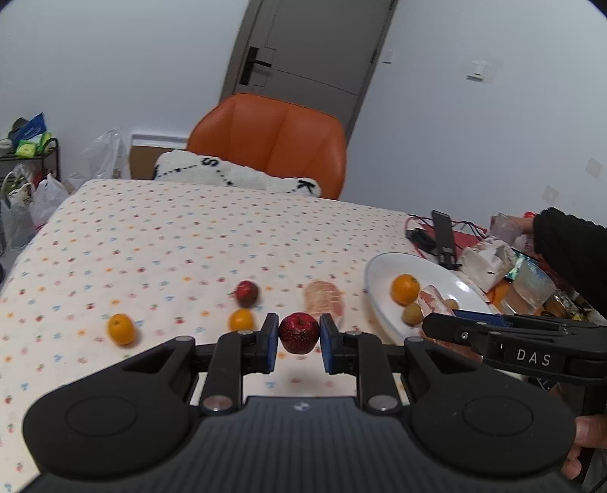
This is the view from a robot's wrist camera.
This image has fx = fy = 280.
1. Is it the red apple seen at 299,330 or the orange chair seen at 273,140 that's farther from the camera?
The orange chair, it's more distant.
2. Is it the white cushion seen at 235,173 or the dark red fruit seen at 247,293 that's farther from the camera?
The white cushion, it's more distant.
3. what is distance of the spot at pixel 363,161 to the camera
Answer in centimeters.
168.2cm or so.
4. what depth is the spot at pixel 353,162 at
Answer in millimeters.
Roughly 1780mm.
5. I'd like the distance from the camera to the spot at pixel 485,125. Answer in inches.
It's about 35.2in away.
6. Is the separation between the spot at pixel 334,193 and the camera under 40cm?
no
